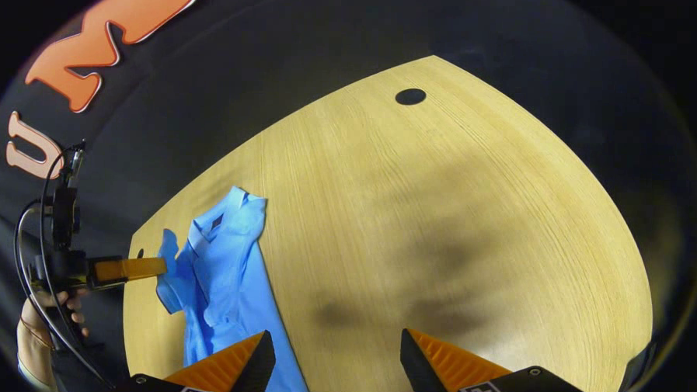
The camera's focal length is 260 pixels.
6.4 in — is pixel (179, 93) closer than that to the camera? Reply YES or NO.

NO

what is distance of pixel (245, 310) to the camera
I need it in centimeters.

28.3 cm

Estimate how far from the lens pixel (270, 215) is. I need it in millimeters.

373 mm

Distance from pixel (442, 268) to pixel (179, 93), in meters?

0.523 m

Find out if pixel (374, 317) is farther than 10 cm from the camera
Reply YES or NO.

YES

